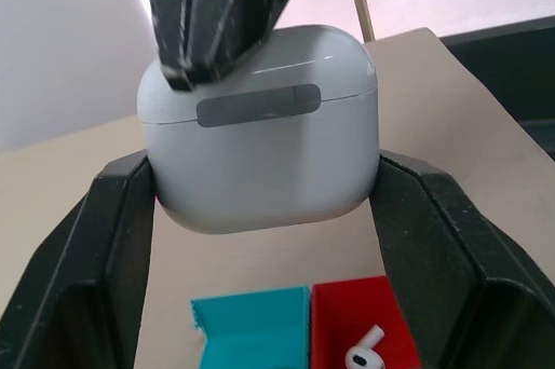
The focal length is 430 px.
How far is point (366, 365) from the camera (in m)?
0.196
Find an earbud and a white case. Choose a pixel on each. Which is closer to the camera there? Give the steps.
Earbud: pixel (365, 366), depth ≈ 19.6 cm
White case: pixel (271, 146), depth ≈ 8.8 cm
Comparison: 8.8 < 19.6
Closer: white case
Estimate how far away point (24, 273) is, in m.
0.063
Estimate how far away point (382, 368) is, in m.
0.197
